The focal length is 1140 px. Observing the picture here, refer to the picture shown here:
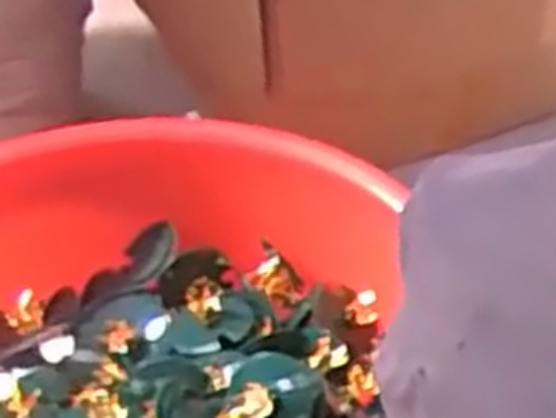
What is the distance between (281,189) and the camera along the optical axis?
1.092 metres

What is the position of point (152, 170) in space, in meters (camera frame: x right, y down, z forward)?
(-0.117, -0.036, 1.119)

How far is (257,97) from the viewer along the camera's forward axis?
1.257 metres

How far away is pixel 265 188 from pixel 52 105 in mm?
307

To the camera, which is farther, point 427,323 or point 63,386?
point 63,386

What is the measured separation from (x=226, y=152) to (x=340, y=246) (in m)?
0.140

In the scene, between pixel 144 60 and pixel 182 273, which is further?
pixel 144 60

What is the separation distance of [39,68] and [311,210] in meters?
0.344

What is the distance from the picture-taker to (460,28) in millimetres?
1192

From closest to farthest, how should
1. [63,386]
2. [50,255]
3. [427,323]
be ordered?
[427,323] → [63,386] → [50,255]

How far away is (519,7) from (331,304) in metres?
0.372

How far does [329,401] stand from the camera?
0.940 metres

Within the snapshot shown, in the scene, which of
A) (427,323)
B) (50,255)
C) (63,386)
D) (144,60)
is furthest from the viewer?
(144,60)

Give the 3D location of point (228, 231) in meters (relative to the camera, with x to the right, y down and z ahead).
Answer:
(-0.047, 0.022, 1.140)

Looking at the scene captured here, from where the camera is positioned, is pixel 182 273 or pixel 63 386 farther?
pixel 182 273

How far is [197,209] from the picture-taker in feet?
3.708

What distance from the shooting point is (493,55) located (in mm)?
1214

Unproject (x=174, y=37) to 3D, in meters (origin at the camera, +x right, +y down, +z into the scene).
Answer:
(-0.120, -0.203, 1.408)

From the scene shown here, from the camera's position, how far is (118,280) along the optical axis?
116.1cm

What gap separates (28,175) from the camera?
1104mm

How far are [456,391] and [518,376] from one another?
3.4 centimetres

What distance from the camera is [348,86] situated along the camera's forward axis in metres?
1.233

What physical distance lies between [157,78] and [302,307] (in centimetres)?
42.8
